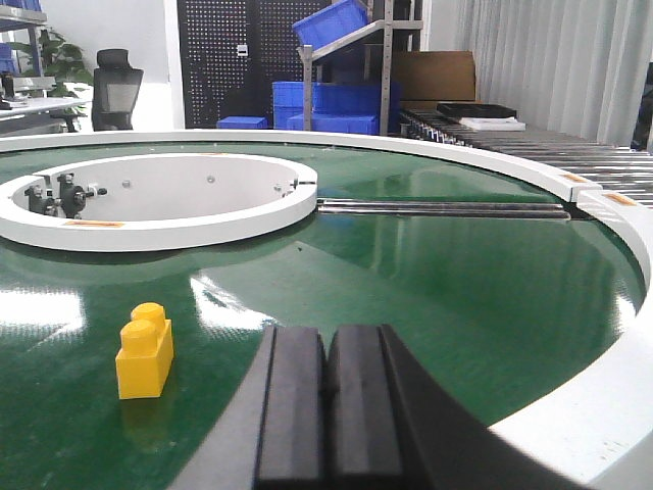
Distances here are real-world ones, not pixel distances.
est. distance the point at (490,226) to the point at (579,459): 583 mm
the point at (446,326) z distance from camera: 508 mm
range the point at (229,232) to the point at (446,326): 350 mm
